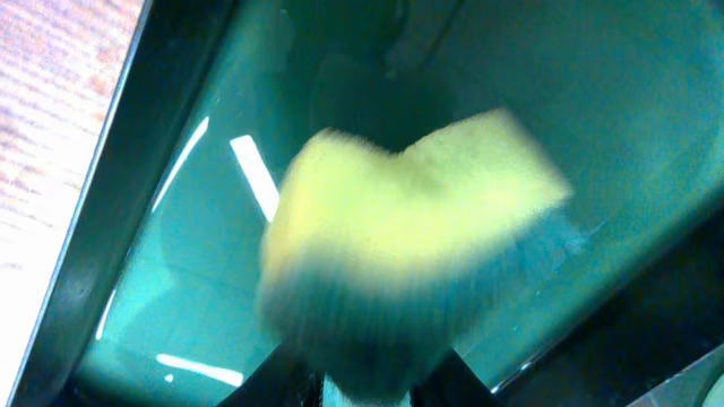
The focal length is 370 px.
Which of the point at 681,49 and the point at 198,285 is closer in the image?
the point at 681,49

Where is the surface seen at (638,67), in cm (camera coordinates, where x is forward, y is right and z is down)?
(11.5, 8.6, -4.3)

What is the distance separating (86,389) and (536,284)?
0.661 ft

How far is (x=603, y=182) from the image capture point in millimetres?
134

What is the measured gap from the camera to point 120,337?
15.2 cm

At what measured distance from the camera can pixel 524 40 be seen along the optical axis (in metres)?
0.109

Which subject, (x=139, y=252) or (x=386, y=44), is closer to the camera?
(x=386, y=44)

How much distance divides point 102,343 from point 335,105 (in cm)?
14.0

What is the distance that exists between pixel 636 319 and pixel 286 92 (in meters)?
0.158

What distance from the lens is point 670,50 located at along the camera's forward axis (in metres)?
0.113

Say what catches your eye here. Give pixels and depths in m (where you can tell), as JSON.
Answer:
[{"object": "dark-green rectangular tray", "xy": [170, 282], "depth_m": 0.141}, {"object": "yellow sponge", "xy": [408, 226]}]

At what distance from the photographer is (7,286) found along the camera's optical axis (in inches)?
5.47

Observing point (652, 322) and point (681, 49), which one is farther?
point (652, 322)

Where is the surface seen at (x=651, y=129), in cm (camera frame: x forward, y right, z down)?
(12.5, 9.8, -2.6)

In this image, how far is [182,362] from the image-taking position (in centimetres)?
16.2

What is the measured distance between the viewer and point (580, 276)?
155mm

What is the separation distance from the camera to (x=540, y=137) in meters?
0.124

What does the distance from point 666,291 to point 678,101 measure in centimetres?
7.2
